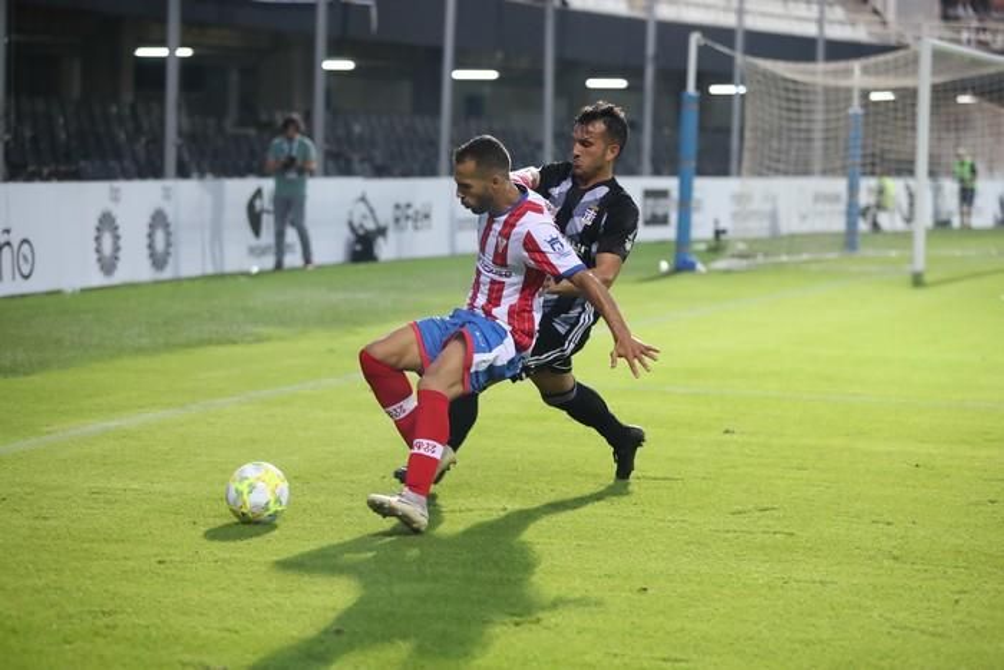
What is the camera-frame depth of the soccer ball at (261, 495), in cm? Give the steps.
Edge pixels: (224, 492), (290, 492)
Actual size across the line of sight ≈ 26.0 cm
Size in the image = 290 - 224 = 66 px
Focal length ≈ 1710 px
Distance from the camera = focal length · actual size / size in the image = 1710 · 26.0 / 66 = 673.6 cm
